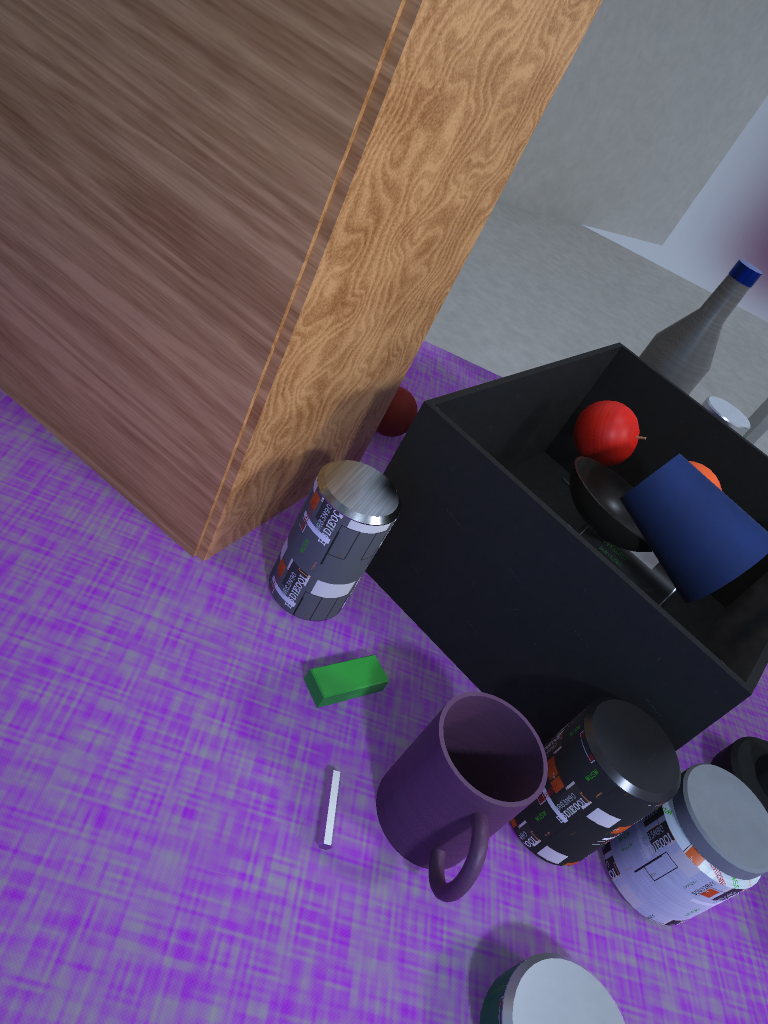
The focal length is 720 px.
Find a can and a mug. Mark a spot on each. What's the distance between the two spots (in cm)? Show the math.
Can: at (598, 782), depth ≈ 45.0 cm
Mug: at (449, 806), depth ≈ 42.4 cm
Gap across the image ≈ 9.6 cm
Depth gap = 45.0 - 42.4 = 2.6 cm
Distance = sqrt(gap across the image^2 + depth gap^2) = sqrt(9.6^2 + 2.6^2) = 9.9 cm
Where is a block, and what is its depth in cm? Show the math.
Position in the image: (345, 680)
Edges: (308, 689), (383, 670)
Size in pixels = sqrt((383 - 308)^2 + (689 - 670)^2) = 77 px
True size ≈ 6.0 cm
Distance = focal length * true size / size in pixels = 720 * 6.0 / 77 = 56.1 cm
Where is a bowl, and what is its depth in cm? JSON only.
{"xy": [608, 497], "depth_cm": 73.9}
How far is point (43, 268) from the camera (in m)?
0.525
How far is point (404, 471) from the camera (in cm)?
57.9
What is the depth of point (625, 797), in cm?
44.4
